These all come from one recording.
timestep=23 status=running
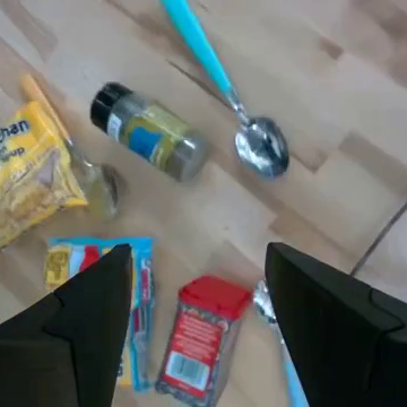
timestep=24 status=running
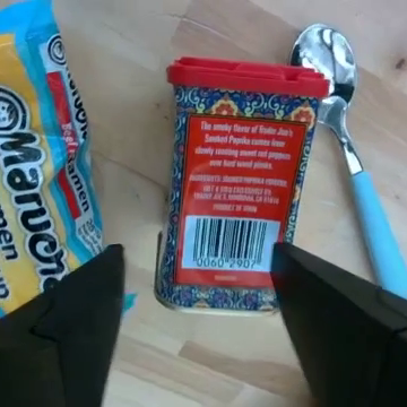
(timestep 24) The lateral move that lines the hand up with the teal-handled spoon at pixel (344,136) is 6.8 centimetres to the right.
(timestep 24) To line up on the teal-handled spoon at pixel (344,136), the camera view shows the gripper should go up.
